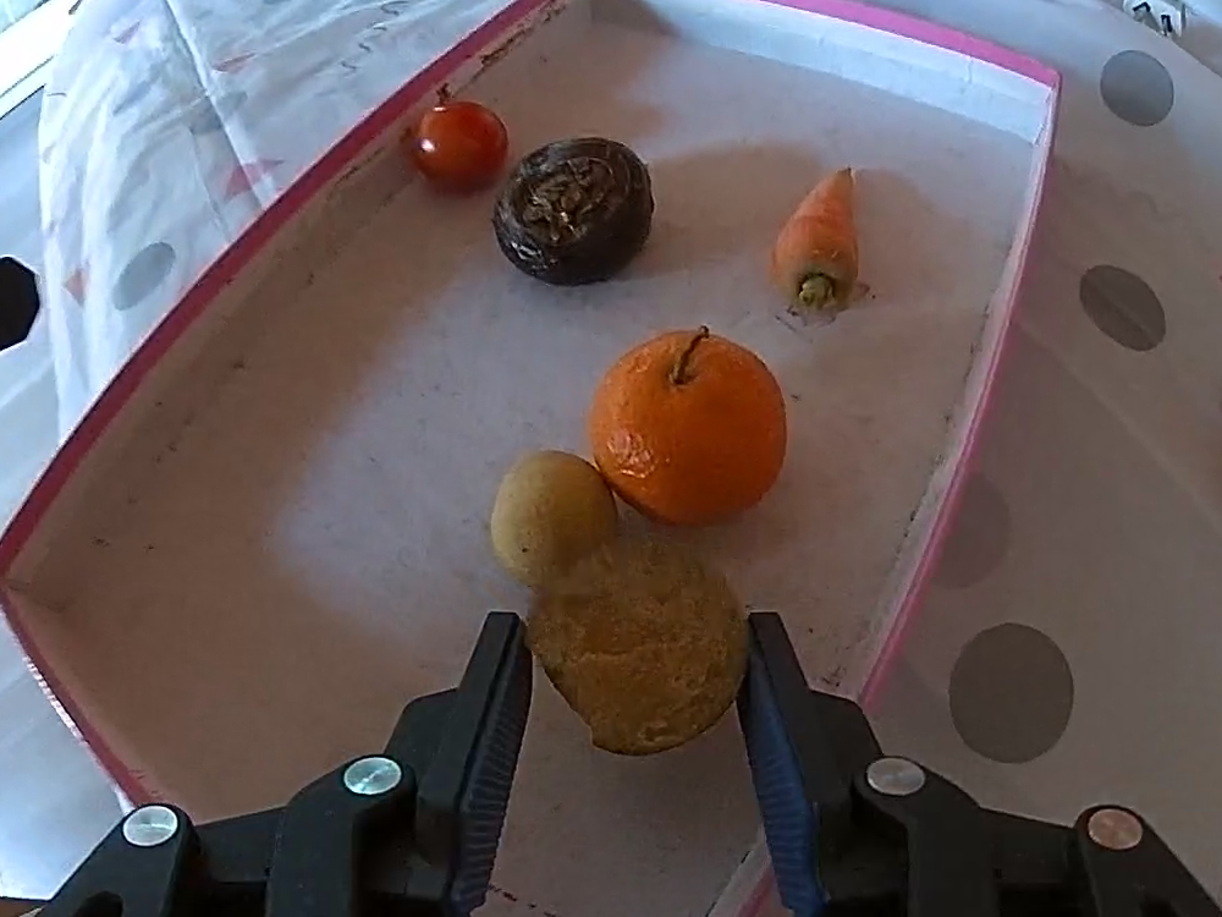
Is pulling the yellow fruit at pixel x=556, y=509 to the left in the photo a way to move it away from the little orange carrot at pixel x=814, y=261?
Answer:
Yes
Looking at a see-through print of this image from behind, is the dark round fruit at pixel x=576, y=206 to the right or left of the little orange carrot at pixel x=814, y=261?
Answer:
Right
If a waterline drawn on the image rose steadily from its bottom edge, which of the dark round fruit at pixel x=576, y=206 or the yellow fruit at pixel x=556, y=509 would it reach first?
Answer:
The yellow fruit
